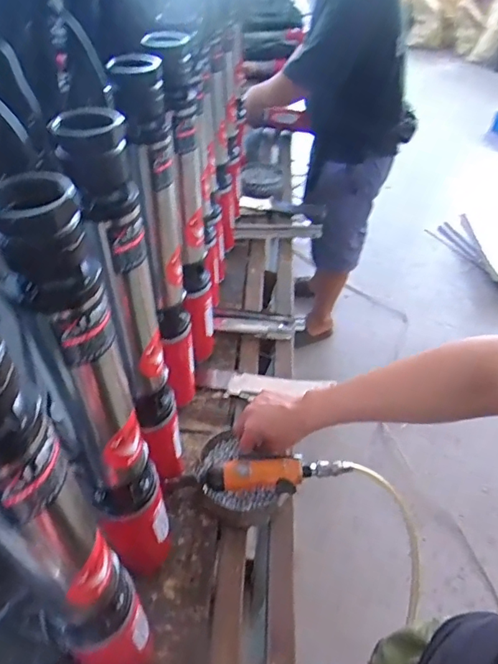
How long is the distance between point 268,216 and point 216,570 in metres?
0.916

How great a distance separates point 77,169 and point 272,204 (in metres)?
1.077

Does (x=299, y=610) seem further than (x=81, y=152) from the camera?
Yes

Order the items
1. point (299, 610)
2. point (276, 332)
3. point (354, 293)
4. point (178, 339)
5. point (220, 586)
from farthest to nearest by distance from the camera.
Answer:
point (354, 293), point (299, 610), point (276, 332), point (178, 339), point (220, 586)

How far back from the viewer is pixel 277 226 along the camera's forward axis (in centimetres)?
127.7

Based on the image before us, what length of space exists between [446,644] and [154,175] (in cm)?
57.9

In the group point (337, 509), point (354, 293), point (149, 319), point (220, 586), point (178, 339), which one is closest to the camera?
point (149, 319)

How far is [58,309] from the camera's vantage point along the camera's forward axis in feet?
1.128

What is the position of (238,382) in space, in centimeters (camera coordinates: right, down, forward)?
(-1.9, 9.4, 90.5)

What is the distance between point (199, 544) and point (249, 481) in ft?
0.353

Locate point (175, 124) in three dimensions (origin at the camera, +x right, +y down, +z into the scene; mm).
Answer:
(-95, -269, 631)

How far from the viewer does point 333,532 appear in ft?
5.227

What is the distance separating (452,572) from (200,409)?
3.574ft

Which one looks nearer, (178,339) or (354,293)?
(178,339)

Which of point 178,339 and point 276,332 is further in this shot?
point 276,332

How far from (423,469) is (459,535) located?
23.2 cm

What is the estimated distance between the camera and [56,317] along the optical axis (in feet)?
1.130

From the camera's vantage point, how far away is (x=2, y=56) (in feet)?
1.430

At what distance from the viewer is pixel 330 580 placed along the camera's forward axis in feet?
4.755

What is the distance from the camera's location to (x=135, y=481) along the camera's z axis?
518mm

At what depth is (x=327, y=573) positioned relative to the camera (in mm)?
1466

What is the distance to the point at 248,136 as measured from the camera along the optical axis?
1.827 m

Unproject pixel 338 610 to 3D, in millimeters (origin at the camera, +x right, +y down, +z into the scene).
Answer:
(251, 782, 1369)
